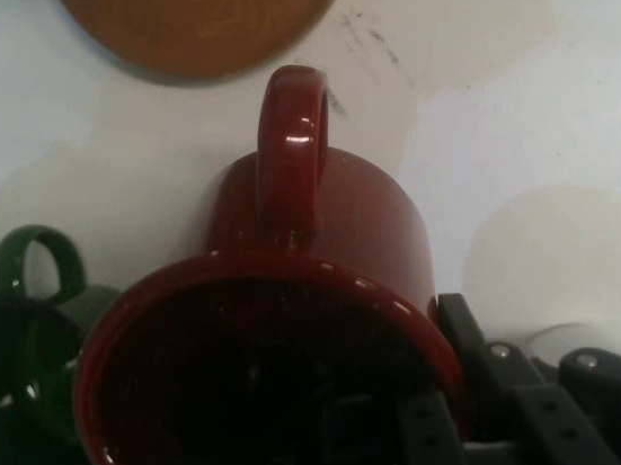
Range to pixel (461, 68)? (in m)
0.307 m
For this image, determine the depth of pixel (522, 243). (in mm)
310 mm
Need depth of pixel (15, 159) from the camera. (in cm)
33.7 cm
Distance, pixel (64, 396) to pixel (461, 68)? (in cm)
24.5 cm
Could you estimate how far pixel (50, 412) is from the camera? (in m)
0.334 m
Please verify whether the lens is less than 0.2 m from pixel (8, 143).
No
